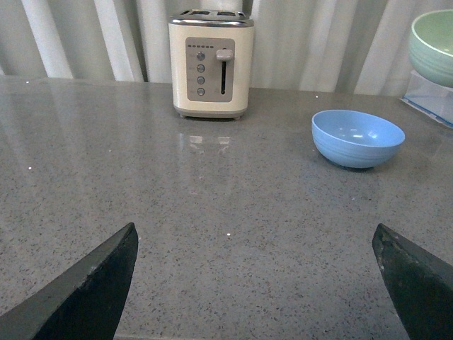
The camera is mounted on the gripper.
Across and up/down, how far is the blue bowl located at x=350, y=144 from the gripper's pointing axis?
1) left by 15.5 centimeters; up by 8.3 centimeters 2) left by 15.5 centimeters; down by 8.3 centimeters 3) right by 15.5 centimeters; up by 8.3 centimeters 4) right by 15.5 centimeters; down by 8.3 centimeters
4
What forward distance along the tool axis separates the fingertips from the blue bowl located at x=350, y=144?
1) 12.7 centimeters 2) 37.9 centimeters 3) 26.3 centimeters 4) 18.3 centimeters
3
